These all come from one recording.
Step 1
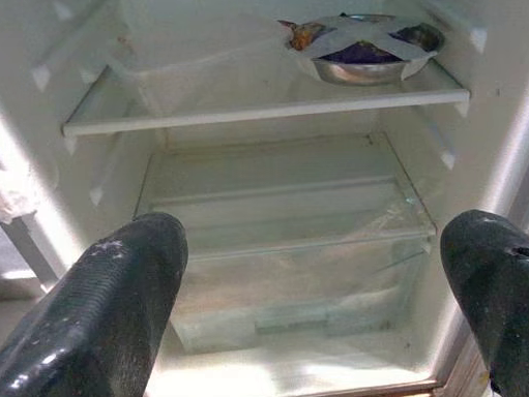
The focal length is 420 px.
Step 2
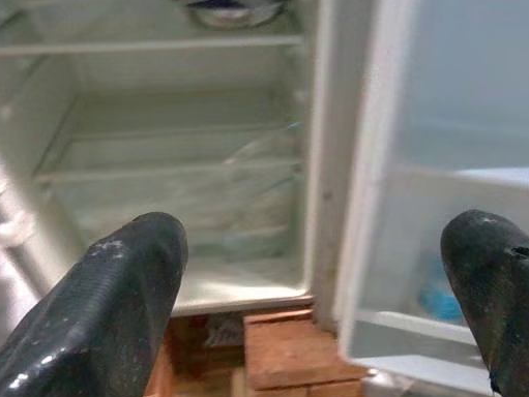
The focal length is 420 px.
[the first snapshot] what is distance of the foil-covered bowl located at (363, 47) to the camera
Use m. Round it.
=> From where the picture was taken, the foil-covered bowl located at (363, 47) is about 0.41 m away.
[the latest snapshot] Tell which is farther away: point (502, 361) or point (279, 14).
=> Of the two, point (502, 361) and point (279, 14), the farther is point (279, 14).
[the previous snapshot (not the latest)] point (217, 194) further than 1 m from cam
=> Nope
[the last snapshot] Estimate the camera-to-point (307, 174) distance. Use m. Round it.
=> Relative to the camera, point (307, 174) sits at a depth of 0.59 m.
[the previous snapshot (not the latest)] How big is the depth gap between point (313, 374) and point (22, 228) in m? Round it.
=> The depth gap between point (22, 228) and the farther point (313, 374) is 0.26 m.
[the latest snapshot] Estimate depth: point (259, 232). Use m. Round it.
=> Measured from the camera, point (259, 232) is 0.73 m away.
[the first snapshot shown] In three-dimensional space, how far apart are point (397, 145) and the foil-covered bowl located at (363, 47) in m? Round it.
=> Measured point to point, point (397, 145) and the foil-covered bowl located at (363, 47) are 0.23 m apart.
